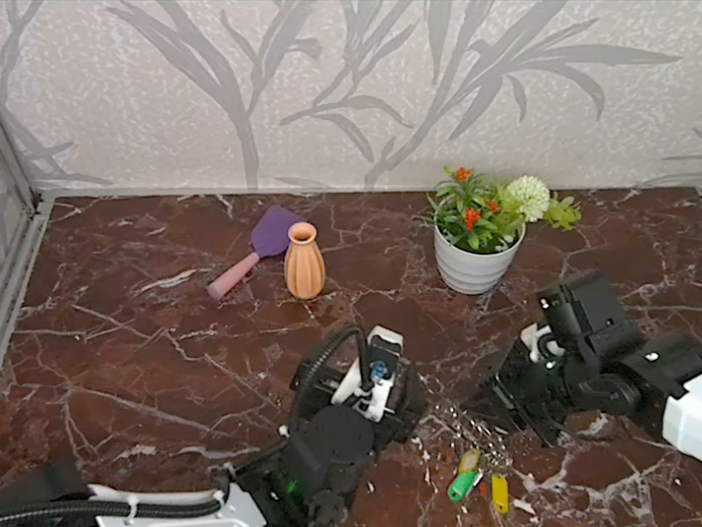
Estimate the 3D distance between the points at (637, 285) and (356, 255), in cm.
43.6
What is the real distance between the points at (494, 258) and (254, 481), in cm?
51.5
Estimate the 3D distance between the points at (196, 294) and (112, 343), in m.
0.140
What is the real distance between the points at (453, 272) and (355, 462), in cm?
48.3
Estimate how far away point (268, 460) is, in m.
0.679
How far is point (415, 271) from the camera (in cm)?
113.1
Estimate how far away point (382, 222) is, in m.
1.197
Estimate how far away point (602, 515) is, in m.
0.887
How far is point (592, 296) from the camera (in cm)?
64.4
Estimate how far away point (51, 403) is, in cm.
98.6
